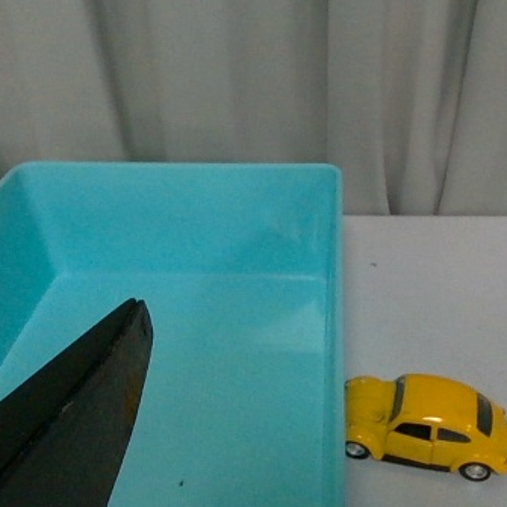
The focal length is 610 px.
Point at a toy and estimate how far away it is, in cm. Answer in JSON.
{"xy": [427, 421], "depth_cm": 33.5}
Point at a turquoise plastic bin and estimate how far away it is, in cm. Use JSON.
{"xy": [229, 250], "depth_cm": 47.9}
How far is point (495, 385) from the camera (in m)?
0.41
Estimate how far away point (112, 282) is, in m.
0.48
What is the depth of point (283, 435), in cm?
36.5
